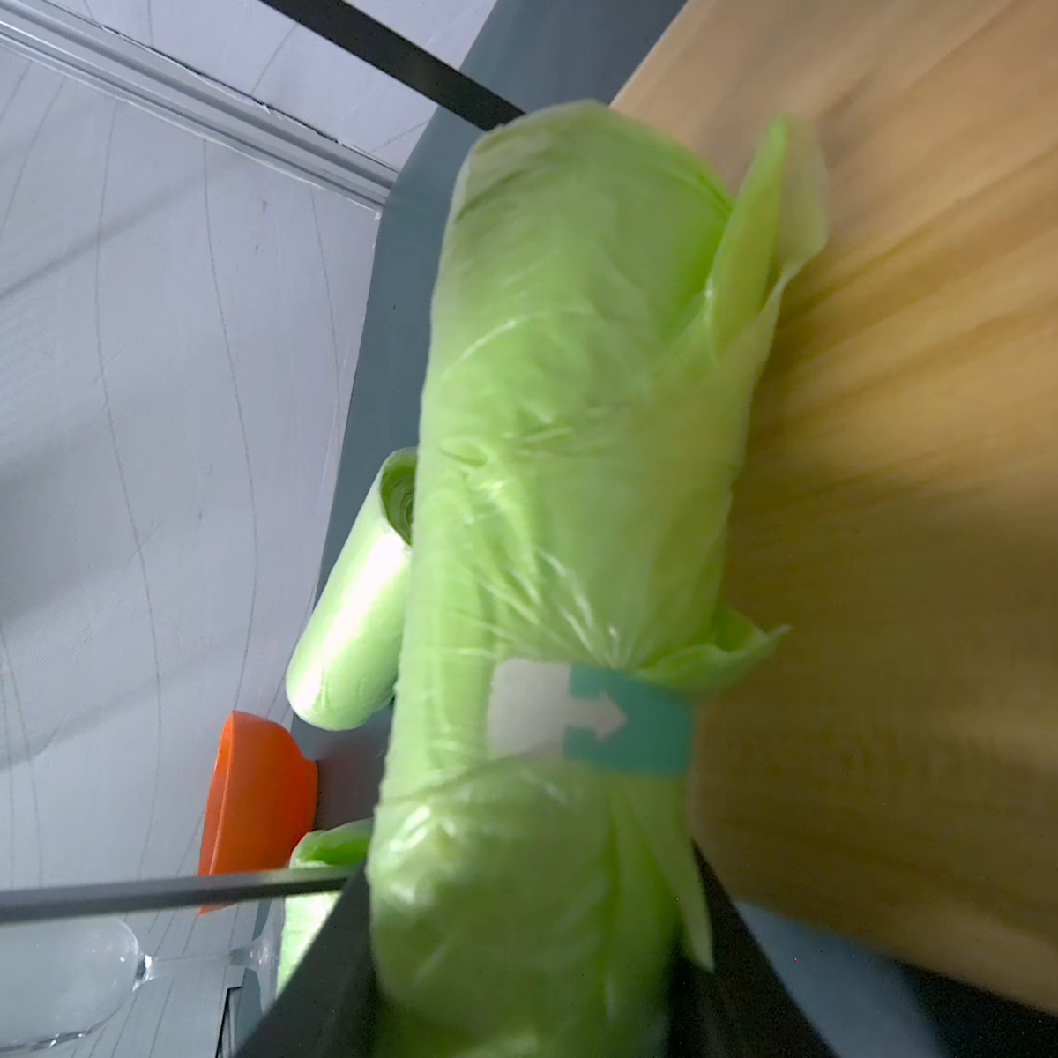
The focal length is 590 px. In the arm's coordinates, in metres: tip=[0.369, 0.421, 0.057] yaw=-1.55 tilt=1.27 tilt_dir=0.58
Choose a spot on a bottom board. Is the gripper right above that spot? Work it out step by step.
Bottom board: pixel (1029, 458)
Going straight down, the gripper lands at: (704, 865)
Gap right in the picture ≈ 0.069 m
Gap up in the picture ≈ 0.043 m
Picture right, in the arm's axes = (cos(yaw), sin(yaw)) = (cos(-1.55), sin(-1.55)) = (0.021, -1.000)
Picture up, in the arm's axes = (-sin(yaw), cos(yaw)) = (1.000, 0.021)
Move = gap right * picture right + gap up * picture up = 0.069 * (0.021, -1.000) + 0.043 * (1.000, 0.021) = (0.044, -0.068) m
New position = tip + move = (0.369, 0.421) + (0.044, -0.068) = (0.413, 0.353) m
Distance to move = sqrt(0.044^2 + (-0.068)^2) = 0.081 m
Lined up (within 0.02 m)? 0.081 >= 0.02, so no
